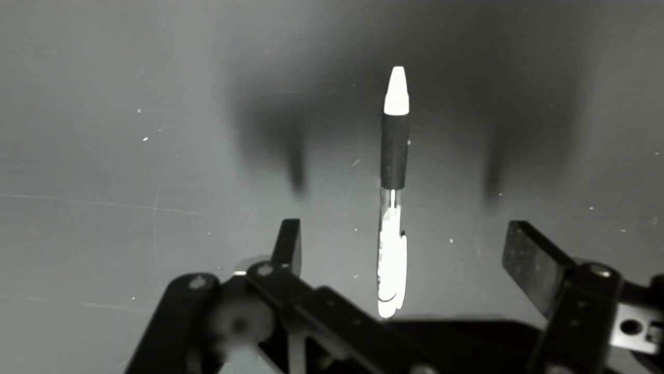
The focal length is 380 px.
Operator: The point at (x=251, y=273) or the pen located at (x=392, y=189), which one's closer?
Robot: point at (x=251, y=273)
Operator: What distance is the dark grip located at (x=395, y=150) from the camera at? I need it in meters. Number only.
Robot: 0.179
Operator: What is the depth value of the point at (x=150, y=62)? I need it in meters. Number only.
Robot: 0.163
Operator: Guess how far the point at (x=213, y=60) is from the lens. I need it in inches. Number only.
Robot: 6.4
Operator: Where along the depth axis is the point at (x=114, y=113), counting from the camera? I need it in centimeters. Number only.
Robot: 17.2
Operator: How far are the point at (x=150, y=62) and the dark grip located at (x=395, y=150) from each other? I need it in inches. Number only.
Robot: 4.5
